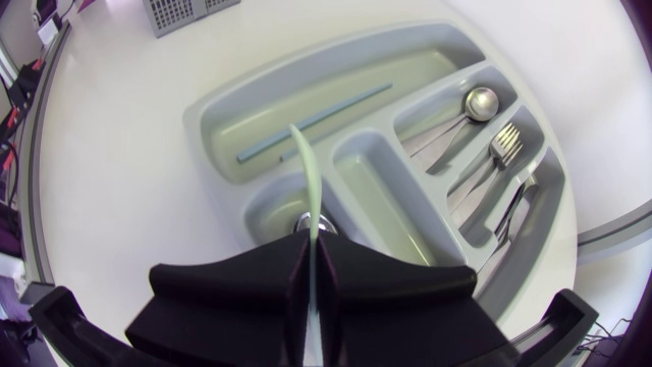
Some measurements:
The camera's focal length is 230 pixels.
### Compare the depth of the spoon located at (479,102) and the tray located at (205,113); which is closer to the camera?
the tray

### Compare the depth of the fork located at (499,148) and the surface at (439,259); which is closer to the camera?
the surface at (439,259)

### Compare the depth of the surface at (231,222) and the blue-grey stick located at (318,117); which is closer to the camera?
the surface at (231,222)

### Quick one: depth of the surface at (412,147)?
approx. 20.3 centimetres

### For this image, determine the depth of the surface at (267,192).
approx. 14.5 centimetres

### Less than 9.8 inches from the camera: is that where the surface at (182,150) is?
yep

